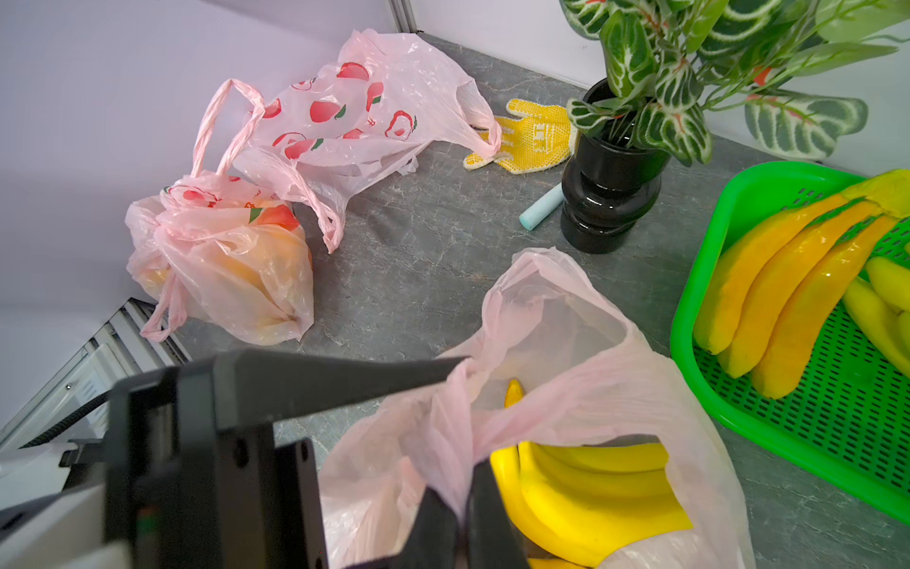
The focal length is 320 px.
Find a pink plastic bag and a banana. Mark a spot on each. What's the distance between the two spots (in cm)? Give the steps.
Pink plastic bag: at (349, 125), depth ≈ 55.9 cm
Banana: at (820, 291), depth ≈ 32.4 cm
Offset across the image ≈ 61.8 cm
Depth offset = 55.9 − 32.4 = 23.5 cm
Total distance = √(offset across the image² + depth offset²) = √(61.8² + 23.5²) = 66.1 cm
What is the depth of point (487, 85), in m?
0.585
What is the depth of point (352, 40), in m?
0.574
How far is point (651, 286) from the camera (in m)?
0.400
